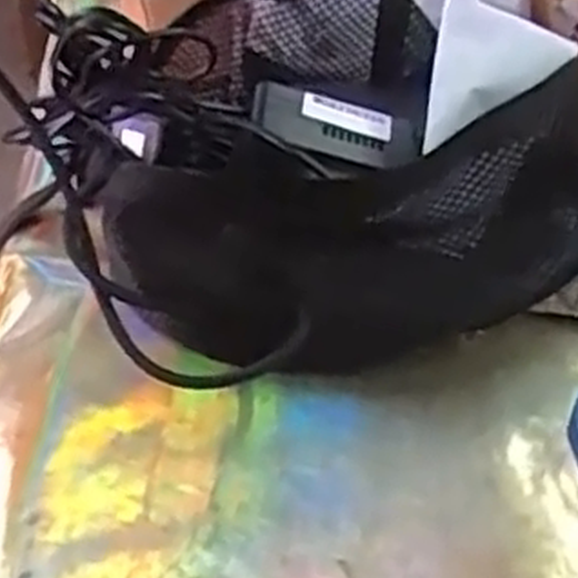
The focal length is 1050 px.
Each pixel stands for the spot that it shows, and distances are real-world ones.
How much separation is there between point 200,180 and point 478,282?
0.122 metres

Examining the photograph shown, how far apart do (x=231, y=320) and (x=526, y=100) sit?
15.0 cm

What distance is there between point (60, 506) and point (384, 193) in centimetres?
17.3

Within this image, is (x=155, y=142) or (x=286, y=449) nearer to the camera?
(x=286, y=449)

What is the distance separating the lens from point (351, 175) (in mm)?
418

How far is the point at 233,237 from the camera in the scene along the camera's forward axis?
434mm

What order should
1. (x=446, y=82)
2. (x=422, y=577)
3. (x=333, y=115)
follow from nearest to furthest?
(x=422, y=577) → (x=446, y=82) → (x=333, y=115)

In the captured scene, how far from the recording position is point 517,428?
1.407 ft

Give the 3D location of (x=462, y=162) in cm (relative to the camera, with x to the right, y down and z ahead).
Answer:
(6.6, -4.8, 39.8)

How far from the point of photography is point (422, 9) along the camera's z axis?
1.682ft

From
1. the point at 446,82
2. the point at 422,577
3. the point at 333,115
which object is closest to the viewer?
the point at 422,577

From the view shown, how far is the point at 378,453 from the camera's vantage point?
1.381 feet

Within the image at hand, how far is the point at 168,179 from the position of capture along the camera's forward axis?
0.428 m

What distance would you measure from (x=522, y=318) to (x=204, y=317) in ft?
0.473

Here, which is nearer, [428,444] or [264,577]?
[264,577]

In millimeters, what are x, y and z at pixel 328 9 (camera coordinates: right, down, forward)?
(19, -134, 500)

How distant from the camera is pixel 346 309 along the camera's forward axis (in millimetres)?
440

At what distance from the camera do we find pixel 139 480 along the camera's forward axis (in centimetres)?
41.2

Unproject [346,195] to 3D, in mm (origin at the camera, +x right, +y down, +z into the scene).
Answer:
(23, -37, 410)

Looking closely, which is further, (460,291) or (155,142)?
(155,142)

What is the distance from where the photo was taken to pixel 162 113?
47.3 centimetres

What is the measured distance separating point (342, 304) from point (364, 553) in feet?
0.346

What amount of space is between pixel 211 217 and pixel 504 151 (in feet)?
0.398
